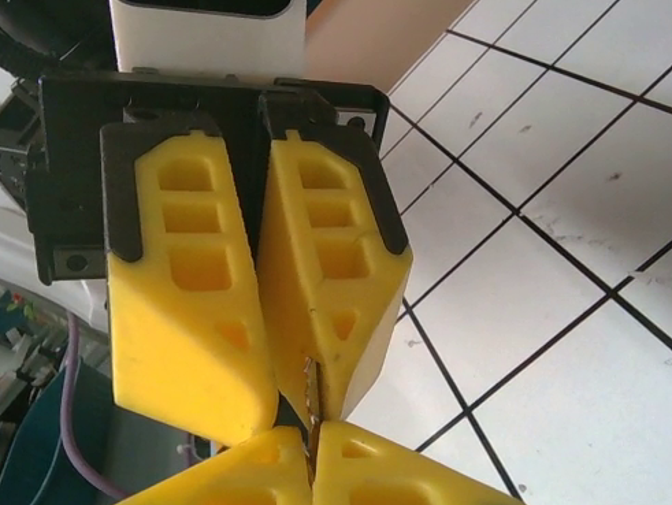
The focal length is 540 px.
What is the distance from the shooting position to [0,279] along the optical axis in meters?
0.374

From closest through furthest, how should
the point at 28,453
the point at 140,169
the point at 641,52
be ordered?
the point at 140,169 < the point at 641,52 < the point at 28,453

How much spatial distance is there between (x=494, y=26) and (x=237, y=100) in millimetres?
474

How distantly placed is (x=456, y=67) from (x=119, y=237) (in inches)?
20.17

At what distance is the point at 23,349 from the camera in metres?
1.174

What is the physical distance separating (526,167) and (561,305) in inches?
4.83

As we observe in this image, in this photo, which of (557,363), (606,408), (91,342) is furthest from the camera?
(91,342)

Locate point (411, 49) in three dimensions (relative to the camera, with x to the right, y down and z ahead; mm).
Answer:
(88, -239, 646)

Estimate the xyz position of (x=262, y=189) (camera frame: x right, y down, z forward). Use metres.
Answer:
(-0.019, -0.016, 0.139)

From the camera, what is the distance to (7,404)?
1.195 metres

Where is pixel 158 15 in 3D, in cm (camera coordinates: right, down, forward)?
(-4.6, -6.1, 13.5)

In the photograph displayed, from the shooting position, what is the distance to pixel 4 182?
255 millimetres

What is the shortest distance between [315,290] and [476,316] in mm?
265

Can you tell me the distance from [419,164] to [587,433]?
0.956 feet

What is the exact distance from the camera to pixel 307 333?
10.1 cm

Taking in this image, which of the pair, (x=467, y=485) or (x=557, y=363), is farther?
(x=557, y=363)

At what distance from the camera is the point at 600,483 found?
0.797ft

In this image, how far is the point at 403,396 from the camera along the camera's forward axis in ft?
1.162

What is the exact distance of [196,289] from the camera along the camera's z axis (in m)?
0.102

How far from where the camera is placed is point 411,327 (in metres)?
0.385

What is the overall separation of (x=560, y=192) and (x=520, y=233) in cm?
3.5

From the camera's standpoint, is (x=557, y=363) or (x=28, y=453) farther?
(x=28, y=453)

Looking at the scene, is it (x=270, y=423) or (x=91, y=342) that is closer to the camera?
(x=270, y=423)
